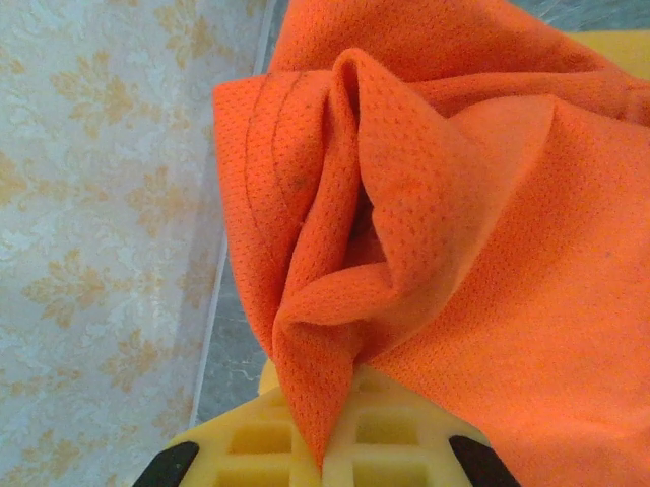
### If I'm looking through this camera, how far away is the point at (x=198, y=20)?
12.8 in.

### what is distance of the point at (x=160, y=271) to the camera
13.8 in.

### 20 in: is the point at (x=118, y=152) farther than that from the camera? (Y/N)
N.

